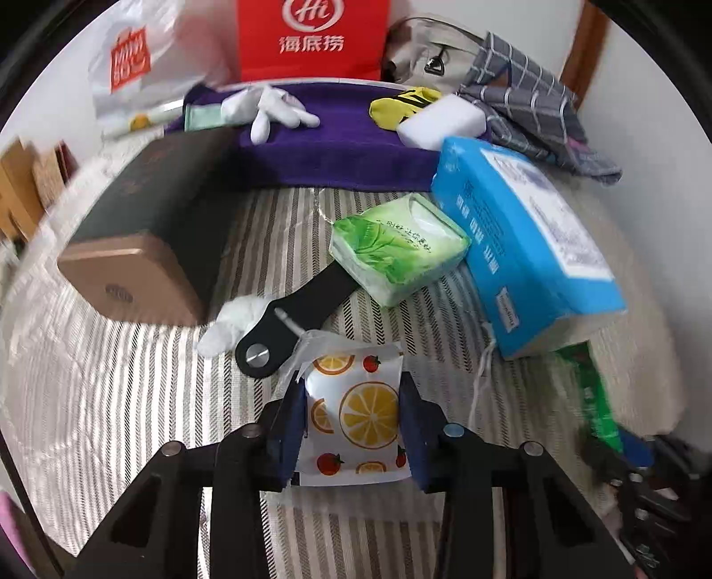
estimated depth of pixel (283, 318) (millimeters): 125
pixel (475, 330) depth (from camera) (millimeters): 152
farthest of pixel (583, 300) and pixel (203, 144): pixel (203, 144)
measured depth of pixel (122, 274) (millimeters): 91
